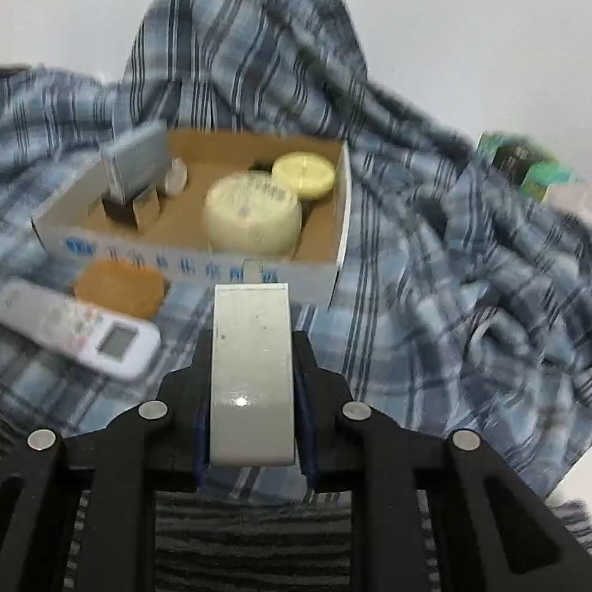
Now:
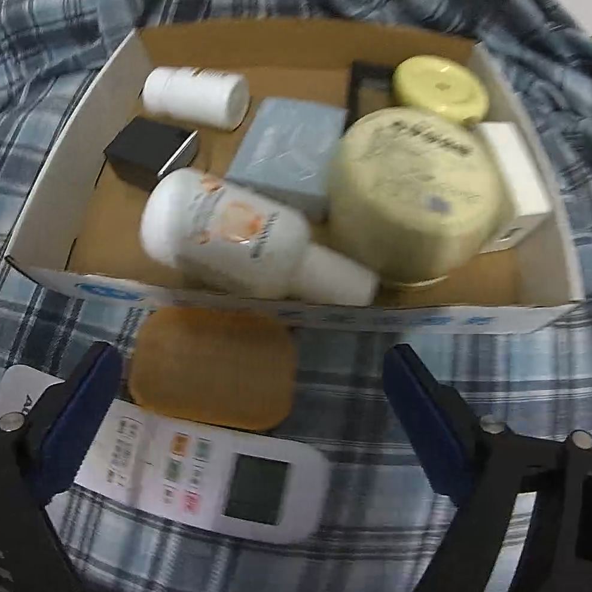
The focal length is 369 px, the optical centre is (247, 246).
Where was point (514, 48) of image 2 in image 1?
[377, 144]
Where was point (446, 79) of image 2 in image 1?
[305, 166]
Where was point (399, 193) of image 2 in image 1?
[225, 206]
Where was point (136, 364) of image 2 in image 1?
[81, 279]
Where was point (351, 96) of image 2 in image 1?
hidden
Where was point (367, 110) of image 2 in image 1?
hidden
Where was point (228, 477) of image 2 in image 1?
[106, 332]
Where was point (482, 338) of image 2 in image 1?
hidden
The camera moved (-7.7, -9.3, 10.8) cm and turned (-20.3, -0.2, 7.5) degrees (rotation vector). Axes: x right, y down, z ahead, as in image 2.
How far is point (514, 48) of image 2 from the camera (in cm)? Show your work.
Match in image 1: (377, 144)
Lens distortion: too large to triangulate
Estimated depth: about 17.8 cm
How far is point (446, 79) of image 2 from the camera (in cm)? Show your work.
Match in image 1: (305, 166)
Lens distortion: too large to triangulate
Estimated depth: about 17.5 cm
